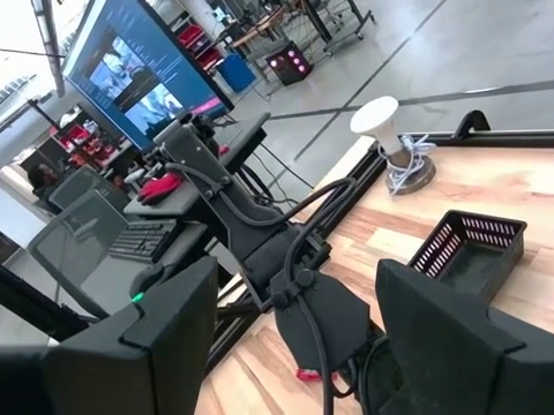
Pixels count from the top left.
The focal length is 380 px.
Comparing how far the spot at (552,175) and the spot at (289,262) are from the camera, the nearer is the spot at (289,262).
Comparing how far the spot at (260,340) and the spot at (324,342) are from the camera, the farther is the spot at (260,340).
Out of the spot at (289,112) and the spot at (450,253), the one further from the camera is the spot at (289,112).
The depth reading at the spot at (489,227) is 0.53 m.
